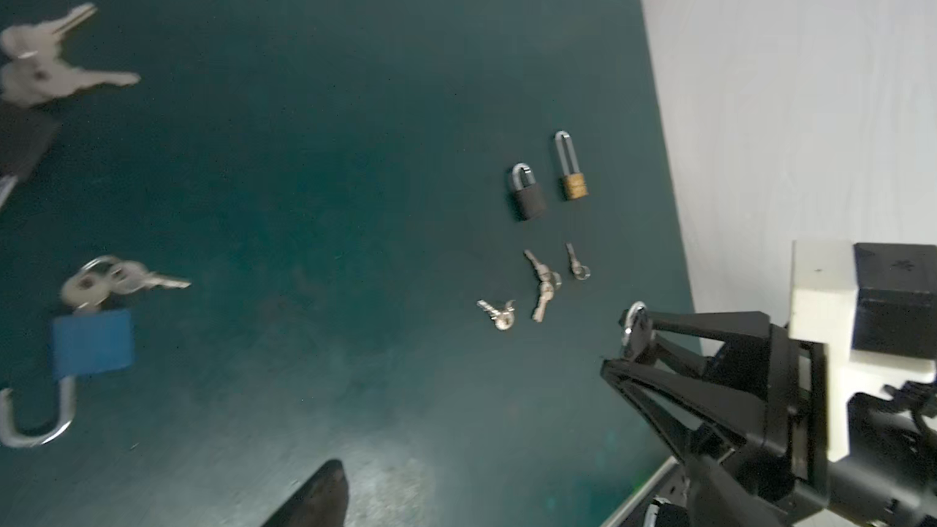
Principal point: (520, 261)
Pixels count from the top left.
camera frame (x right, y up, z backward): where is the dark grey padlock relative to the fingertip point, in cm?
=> (1.4, 10.1, -30.8)
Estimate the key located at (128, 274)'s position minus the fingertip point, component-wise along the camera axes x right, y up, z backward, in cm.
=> (-18.3, 4.0, -10.2)
